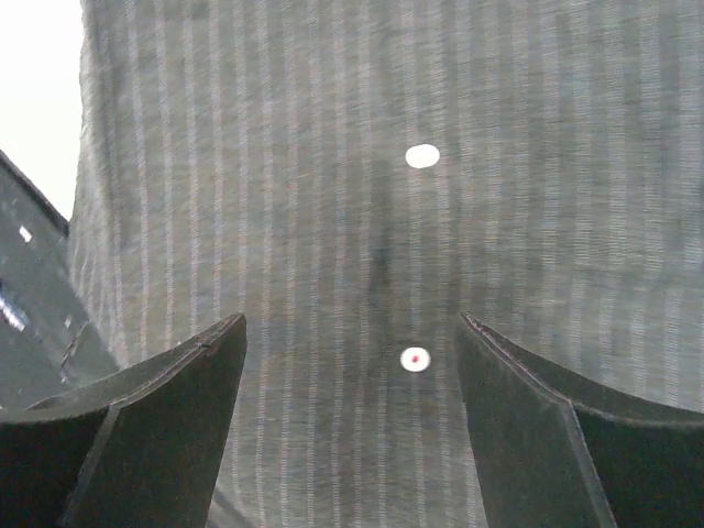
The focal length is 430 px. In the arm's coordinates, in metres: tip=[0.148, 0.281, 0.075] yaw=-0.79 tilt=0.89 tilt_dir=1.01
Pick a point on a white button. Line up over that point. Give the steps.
White button: at (414, 358)
Going straight down, the gripper lands at: (384, 307)
Error right in the image ≈ 0.014 m
Error up in the image ≈ -0.023 m
Image right, in the arm's axes = (cos(yaw), sin(yaw)) = (cos(-0.79), sin(-0.79)) = (0.704, -0.710)
Image up, in the arm's axes = (-sin(yaw), cos(yaw)) = (0.710, 0.704)
Move = error right × image right + error up × image up = 0.014 × (0.704, -0.710) + (-0.023) × (0.710, 0.704) = (-0.006, -0.026) m
New position = tip + move = (0.148, 0.281) + (-0.006, -0.026) = (0.142, 0.255) m
Distance to move = √((-0.006)² + (-0.026)²) = 0.027 m
Lined up before the move (within 0.02 m)? 0.027 ≥ 0.02, so no
